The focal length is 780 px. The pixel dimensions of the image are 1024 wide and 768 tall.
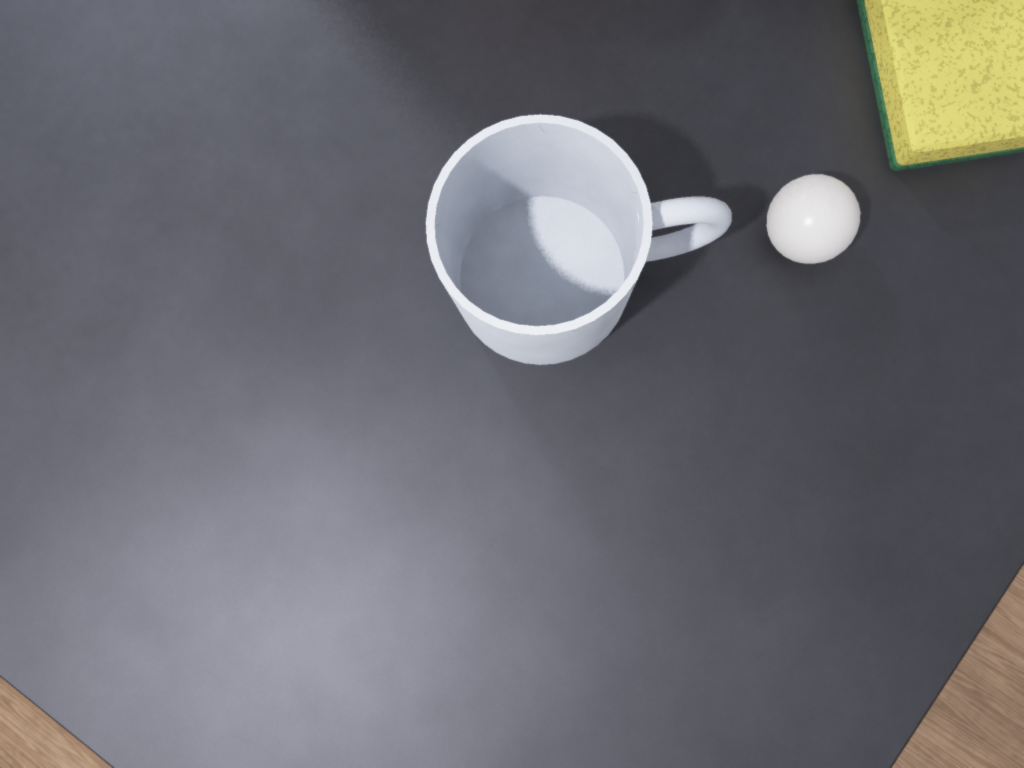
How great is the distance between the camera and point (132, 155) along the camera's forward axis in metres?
0.380

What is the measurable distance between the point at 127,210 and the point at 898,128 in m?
0.360

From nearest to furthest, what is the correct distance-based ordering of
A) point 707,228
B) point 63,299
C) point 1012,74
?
point 707,228, point 1012,74, point 63,299

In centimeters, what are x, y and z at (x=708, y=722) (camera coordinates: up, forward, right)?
(-14.7, 33.8, 8.5)

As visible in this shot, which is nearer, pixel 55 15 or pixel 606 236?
pixel 606 236

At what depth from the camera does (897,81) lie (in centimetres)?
34.0

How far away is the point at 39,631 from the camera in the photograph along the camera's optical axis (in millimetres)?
358

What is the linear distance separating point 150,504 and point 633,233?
25.0 centimetres

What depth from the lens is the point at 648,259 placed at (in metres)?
0.339

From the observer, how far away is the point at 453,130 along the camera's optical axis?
1.221ft

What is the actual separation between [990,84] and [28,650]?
0.497m

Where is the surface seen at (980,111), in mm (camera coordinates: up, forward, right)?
(117, 335, 201)

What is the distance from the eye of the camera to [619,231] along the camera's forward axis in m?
0.341

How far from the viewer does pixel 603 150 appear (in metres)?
0.288

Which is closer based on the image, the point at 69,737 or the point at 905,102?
the point at 905,102

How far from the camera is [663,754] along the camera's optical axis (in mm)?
338

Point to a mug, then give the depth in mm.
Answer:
(551, 235), 360 mm

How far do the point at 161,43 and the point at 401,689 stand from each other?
1.086ft
